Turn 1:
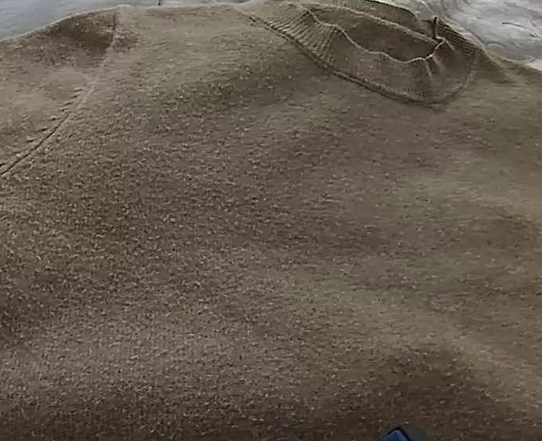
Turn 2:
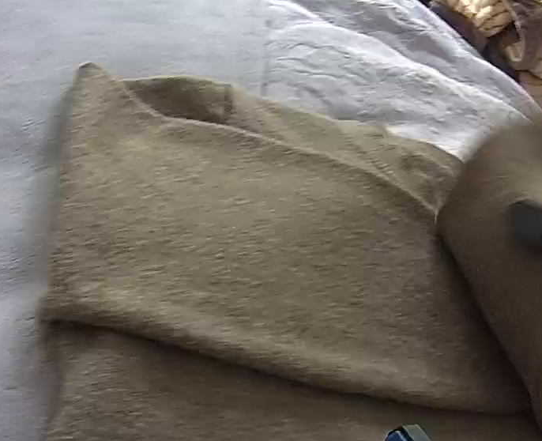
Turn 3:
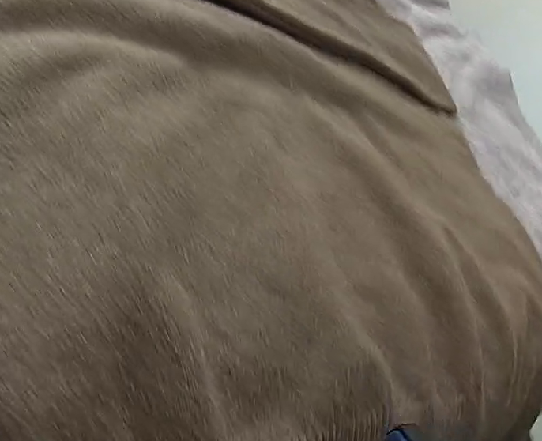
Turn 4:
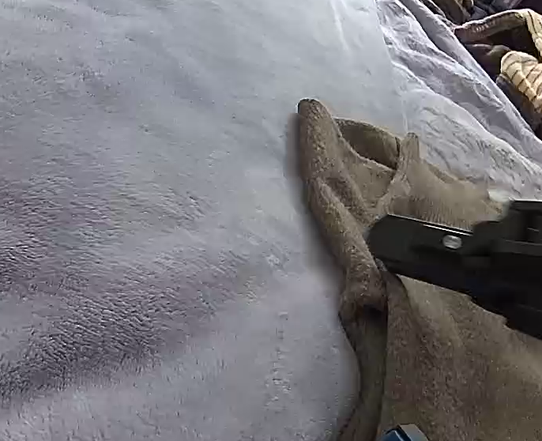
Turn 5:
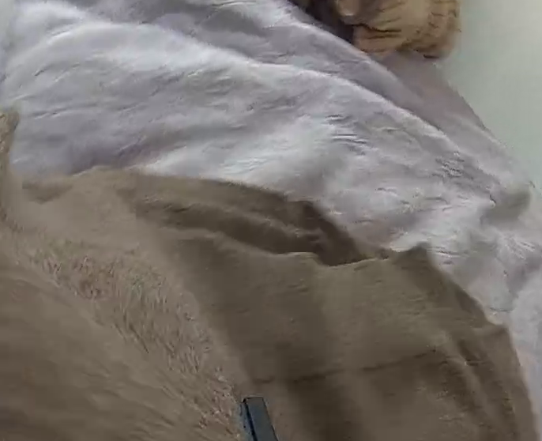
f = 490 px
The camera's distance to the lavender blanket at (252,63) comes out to 38.6 cm.
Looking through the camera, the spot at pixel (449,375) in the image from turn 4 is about 20.8 cm away.
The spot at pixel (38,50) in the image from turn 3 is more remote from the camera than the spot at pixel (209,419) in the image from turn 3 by 4.7 cm.
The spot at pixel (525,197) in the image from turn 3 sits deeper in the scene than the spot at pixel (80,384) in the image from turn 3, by 34.5 cm.
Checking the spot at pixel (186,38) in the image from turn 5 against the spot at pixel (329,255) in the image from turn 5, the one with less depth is the spot at pixel (329,255) in the image from turn 5.
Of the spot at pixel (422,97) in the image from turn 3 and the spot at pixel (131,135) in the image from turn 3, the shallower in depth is the spot at pixel (131,135) in the image from turn 3.
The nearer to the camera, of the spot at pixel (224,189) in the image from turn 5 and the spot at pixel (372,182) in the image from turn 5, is the spot at pixel (224,189) in the image from turn 5.
